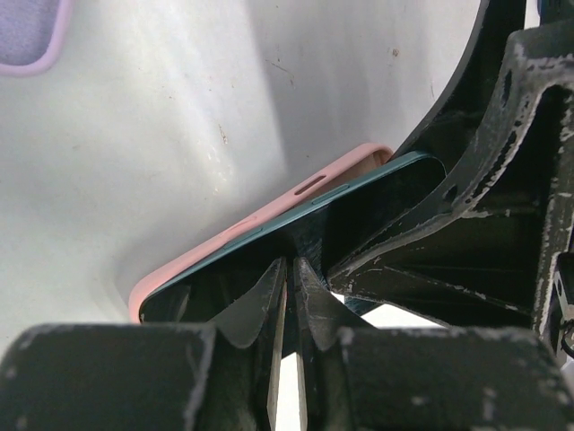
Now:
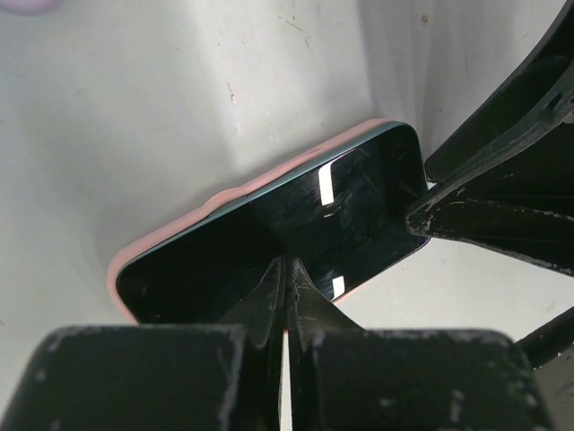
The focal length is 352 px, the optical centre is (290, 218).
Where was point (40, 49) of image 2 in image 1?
[34, 108]
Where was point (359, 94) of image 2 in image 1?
[339, 126]
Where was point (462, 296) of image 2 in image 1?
hidden
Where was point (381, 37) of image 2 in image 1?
[358, 72]
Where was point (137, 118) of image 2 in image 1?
[133, 167]
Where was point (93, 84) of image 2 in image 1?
[88, 138]
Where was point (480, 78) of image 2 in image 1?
hidden
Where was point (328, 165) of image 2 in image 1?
moved
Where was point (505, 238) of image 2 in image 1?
moved
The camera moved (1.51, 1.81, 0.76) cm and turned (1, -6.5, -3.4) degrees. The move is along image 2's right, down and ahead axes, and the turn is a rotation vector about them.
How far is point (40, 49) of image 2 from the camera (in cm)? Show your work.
In image 1: (34, 108)
Lens distortion: small
Without the rotation = (34, 108) rotated by (-1, 6.5, 3.4) degrees = (98, 109)
Parallax in y = 109 - 49 = 60 px
Pixels from centre = 109 - 218 = -109 px
Depth = (focal length * move down - pixels from centre * move ahead) / parallax = (352 * 1.81 - (-109) * 0.76) / 60 = (637.12 - (-82.84)) / 60 = 719.96 / 60 = 12.0 cm
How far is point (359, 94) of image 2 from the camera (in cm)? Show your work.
In image 1: (339, 126)
Lens distortion: small
Without the rotation = (339, 126) rotated by (-1, 6.5, 3.4) degrees = (386, 135)
Parallax in y = 135 - 94 = 41 px
Pixels from centre = 135 - 218 = -83 px
Depth = (focal length * move down - pixels from centre * move ahead) / parallax = (352 * 1.81 - (-83) * 0.76) / 41 = (637.12 - (-63.08)) / 41 = 700.2 / 41 = 17.1 cm
